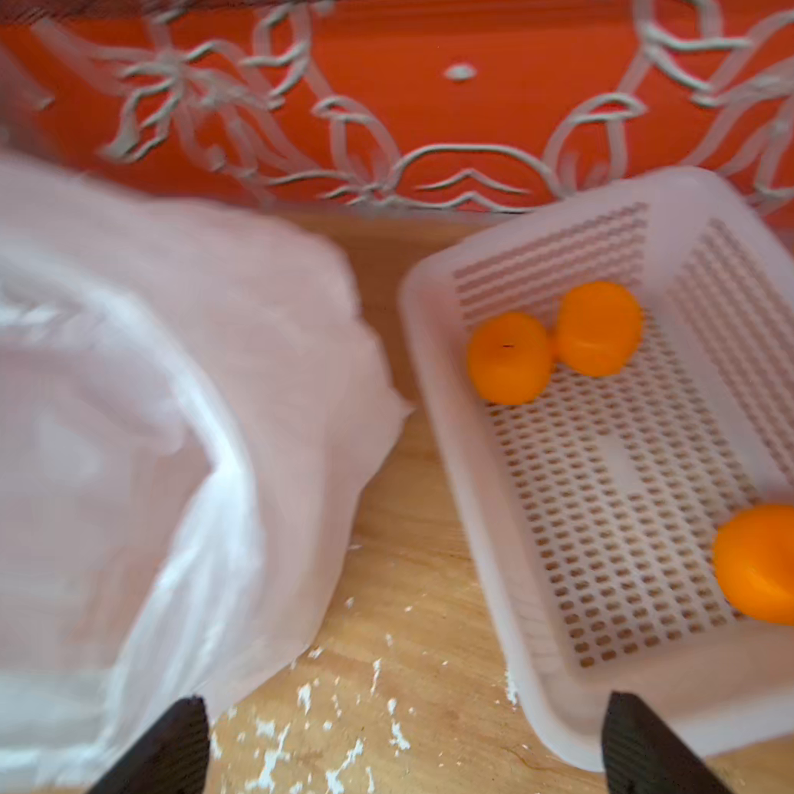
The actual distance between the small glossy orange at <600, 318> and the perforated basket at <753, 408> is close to 13.3 centimeters.
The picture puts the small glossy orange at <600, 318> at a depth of 41.6 centimeters.
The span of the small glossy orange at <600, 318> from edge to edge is 6.6 centimeters.
